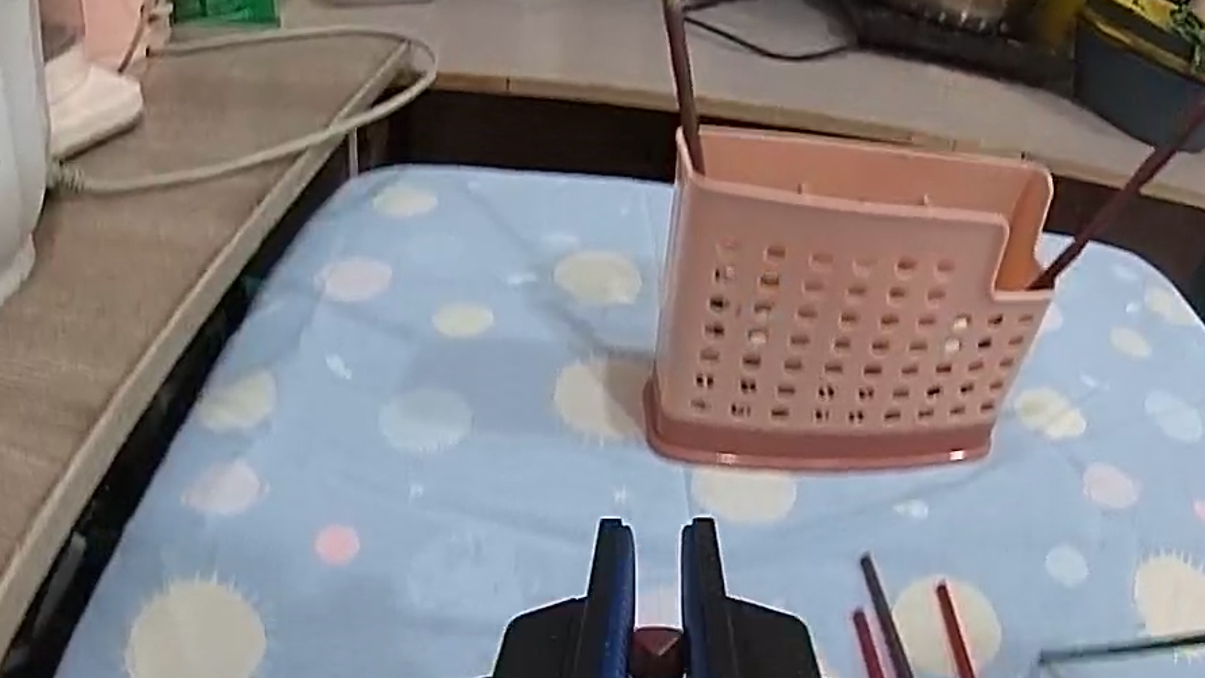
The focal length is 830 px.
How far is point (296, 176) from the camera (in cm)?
46.8
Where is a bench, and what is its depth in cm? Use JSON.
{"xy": [411, 476], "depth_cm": 37.1}
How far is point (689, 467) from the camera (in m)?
0.397
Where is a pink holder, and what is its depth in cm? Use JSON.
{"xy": [850, 312], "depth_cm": 35.2}
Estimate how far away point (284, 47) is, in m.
0.627
